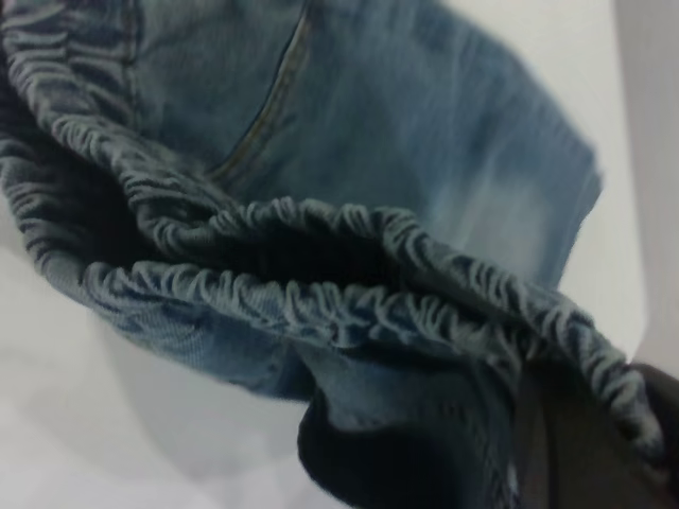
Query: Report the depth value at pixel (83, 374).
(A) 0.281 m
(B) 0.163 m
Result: A
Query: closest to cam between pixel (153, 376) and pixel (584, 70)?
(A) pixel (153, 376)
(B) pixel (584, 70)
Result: A
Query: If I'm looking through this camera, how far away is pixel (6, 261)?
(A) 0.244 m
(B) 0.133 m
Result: A
